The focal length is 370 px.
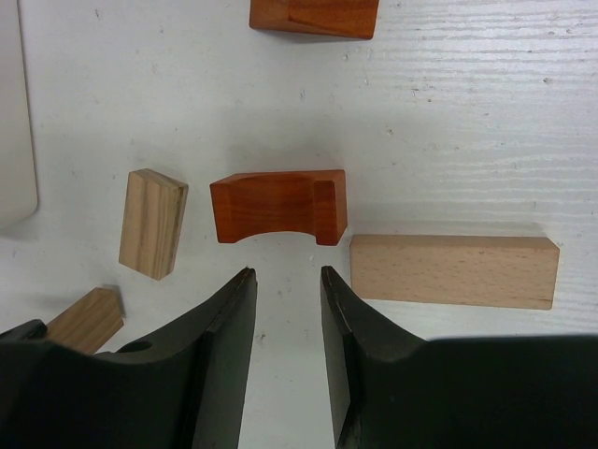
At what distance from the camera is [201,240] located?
21.8cm

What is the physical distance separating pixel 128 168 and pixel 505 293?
21.1 centimetres

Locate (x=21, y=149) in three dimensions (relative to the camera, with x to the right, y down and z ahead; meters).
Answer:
(-0.170, -0.047, 0.222)

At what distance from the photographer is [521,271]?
16.2cm

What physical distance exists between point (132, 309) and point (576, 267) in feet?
0.845

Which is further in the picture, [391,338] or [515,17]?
[515,17]

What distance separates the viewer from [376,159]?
0.176m

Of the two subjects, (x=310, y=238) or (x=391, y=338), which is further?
(x=310, y=238)

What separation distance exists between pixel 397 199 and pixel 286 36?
9.3 cm

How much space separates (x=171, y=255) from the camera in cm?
22.1

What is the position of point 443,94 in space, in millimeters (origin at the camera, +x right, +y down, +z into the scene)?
(62, -58, 160)

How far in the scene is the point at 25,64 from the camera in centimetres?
21.3

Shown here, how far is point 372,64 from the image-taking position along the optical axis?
0.537 feet

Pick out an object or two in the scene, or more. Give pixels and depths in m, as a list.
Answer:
- long tan block (453,269): 0.169 m
- small tan block (151,224): 0.207 m

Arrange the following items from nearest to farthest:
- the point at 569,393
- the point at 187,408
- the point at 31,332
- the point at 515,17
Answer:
1. the point at 569,393
2. the point at 187,408
3. the point at 515,17
4. the point at 31,332

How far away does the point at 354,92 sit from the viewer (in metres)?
0.170

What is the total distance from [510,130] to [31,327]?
0.255m

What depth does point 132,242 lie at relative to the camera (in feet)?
0.704
